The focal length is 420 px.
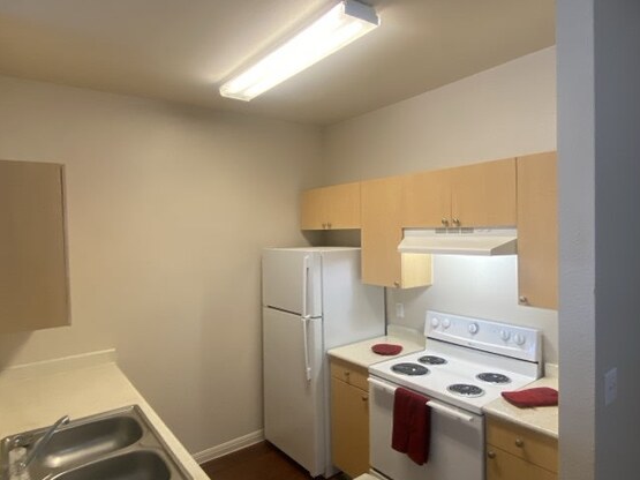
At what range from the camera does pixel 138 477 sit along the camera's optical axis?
1649 millimetres

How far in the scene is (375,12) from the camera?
5.98 feet

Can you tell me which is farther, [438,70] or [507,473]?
[438,70]

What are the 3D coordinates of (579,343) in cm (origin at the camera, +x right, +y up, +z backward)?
(87, -35, -140)

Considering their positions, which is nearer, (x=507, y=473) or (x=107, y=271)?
(x=507, y=473)

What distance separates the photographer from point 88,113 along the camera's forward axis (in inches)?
110

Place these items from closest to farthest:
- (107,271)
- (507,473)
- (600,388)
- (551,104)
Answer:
1. (600,388)
2. (507,473)
3. (551,104)
4. (107,271)

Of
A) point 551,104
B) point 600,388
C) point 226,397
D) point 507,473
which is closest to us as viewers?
point 600,388

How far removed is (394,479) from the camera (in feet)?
8.23

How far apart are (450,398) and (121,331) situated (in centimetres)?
220

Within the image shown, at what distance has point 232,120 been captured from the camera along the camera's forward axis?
3.40 meters

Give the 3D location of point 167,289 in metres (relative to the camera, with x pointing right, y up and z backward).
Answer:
(-1.13, -0.36, -3.09)

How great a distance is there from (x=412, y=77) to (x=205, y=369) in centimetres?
261

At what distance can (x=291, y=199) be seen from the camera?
148 inches

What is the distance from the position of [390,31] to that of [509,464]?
2.14 meters

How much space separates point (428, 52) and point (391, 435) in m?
2.22

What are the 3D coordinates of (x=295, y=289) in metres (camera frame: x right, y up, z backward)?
(-0.18, -0.36, -3.08)

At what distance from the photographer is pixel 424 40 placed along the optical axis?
2163mm

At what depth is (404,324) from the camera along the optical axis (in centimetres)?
326

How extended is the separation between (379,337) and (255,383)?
113 centimetres

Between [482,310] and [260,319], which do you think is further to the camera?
[260,319]

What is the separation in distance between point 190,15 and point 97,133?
4.48ft

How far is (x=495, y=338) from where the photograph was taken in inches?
101
